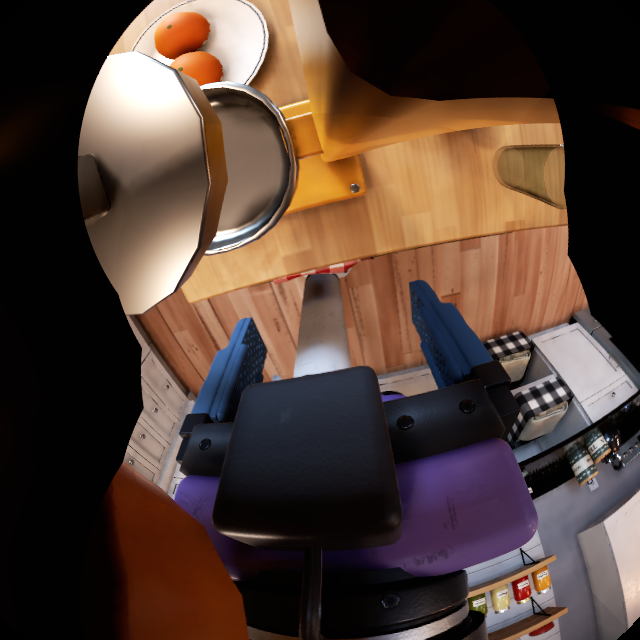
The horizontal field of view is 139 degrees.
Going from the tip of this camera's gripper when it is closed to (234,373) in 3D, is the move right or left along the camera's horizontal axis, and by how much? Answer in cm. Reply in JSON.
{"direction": "left", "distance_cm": 4.8}

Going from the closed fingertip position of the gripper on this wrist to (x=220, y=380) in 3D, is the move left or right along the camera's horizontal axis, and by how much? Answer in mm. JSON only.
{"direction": "left", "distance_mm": 53}

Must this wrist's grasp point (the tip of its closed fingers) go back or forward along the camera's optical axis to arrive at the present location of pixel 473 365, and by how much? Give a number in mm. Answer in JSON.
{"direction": "back", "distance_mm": 76}

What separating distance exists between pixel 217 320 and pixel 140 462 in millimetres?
986

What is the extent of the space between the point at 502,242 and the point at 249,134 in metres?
1.533

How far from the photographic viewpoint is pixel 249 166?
132mm

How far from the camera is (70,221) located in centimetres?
1.1

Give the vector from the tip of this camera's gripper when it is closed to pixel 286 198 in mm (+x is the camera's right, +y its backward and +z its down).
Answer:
(-26, 31, -63)

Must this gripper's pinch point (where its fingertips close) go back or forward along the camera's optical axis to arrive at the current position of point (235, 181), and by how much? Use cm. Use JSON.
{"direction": "back", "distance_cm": 2.2}

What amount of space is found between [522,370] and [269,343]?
5.568ft

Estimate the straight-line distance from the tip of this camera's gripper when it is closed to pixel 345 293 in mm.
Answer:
1234

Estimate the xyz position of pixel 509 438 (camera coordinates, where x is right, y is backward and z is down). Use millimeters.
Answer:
(1152, -1195, 720)

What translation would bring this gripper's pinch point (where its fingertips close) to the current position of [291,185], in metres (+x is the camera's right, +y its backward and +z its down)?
(-0.023, 0.035, -0.068)

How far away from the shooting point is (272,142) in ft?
0.407

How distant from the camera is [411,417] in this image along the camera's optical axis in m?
0.064

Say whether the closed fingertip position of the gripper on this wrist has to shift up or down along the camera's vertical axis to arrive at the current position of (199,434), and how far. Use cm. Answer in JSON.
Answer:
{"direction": "down", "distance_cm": 3.9}

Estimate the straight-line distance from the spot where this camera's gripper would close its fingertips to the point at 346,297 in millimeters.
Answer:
1246

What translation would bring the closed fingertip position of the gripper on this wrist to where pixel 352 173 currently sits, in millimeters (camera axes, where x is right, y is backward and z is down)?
(29, -106, -165)

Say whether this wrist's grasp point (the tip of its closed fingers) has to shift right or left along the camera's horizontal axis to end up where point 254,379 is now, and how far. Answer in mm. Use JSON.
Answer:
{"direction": "left", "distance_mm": 44}

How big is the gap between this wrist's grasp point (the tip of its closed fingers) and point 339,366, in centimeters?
31.3
